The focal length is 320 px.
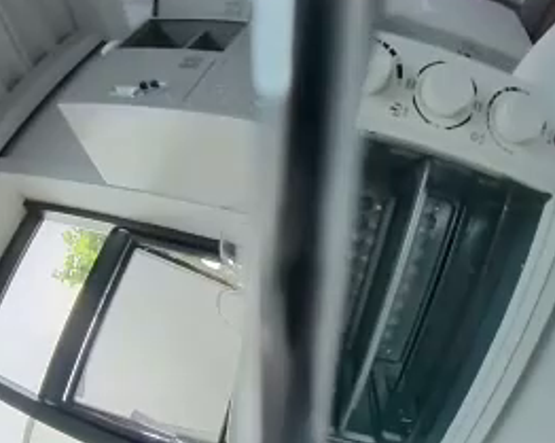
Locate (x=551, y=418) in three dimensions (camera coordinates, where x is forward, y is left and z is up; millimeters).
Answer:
(165, -216, -138)

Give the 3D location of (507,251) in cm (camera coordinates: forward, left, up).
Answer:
(28.0, -23.0, -1.8)

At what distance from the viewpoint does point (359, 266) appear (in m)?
0.50

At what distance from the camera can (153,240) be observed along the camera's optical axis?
1.46 meters

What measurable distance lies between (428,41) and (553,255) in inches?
48.50

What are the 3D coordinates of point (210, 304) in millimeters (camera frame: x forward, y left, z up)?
(1509, 329, -390)

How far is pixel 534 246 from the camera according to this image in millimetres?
234

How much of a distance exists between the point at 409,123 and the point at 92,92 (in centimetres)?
104.5

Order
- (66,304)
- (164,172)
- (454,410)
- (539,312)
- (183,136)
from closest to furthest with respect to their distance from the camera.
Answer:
1. (539,312)
2. (454,410)
3. (183,136)
4. (164,172)
5. (66,304)

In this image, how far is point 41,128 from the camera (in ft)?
5.21

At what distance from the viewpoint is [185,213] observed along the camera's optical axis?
4.270 ft

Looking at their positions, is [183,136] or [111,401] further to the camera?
[111,401]

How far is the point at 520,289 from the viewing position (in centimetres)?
23.6

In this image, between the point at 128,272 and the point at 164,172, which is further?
the point at 128,272

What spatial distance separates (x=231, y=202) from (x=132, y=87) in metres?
0.49

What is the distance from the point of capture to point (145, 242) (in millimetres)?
1475

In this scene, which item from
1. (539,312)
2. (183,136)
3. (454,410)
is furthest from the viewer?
(183,136)

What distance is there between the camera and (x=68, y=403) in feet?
3.52

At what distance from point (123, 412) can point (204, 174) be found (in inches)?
41.18

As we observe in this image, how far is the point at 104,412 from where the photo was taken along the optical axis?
1.13 meters

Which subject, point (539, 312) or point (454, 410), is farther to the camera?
point (454, 410)

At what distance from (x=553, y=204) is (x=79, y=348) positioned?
60.97 inches

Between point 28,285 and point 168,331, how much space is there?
824 millimetres
